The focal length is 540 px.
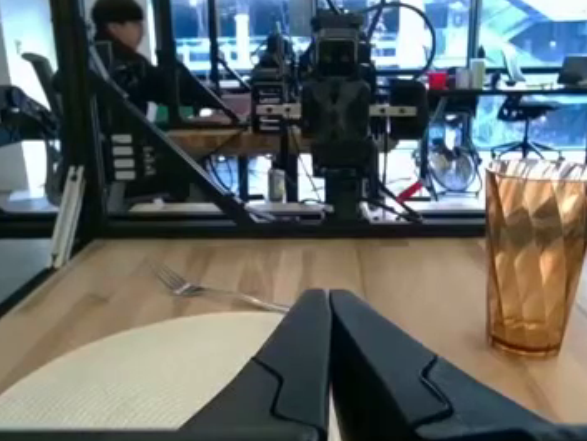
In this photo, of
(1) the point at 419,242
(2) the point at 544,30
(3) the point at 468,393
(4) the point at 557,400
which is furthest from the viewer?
(2) the point at 544,30

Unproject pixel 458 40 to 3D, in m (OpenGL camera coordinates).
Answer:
(1.212, 1.323, -4.009)

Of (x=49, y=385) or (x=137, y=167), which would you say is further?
(x=137, y=167)

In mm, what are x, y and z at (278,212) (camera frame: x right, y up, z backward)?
(-23, 12, -809)

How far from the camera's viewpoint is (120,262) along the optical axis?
68.6cm

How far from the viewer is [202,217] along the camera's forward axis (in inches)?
31.67

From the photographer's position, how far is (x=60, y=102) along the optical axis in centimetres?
72.8

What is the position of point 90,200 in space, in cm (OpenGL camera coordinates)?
(-28.5, 2.8, -75.6)

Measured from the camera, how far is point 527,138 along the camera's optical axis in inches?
160.56

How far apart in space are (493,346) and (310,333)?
43.7cm

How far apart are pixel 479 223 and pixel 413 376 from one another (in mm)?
722

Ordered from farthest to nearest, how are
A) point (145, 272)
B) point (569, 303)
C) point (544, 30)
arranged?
point (544, 30) > point (145, 272) > point (569, 303)

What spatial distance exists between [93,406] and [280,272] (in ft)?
0.954

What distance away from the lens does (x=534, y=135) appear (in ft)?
13.352

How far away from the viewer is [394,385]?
7.0 cm

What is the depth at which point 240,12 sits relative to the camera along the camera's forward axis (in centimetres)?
395.2

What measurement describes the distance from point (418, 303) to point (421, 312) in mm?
17

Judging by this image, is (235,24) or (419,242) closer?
(419,242)

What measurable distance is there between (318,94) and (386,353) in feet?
1.641

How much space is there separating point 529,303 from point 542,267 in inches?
1.34

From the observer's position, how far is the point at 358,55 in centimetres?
59.4

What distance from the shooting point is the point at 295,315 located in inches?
3.66

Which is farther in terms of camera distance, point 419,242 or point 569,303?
point 419,242
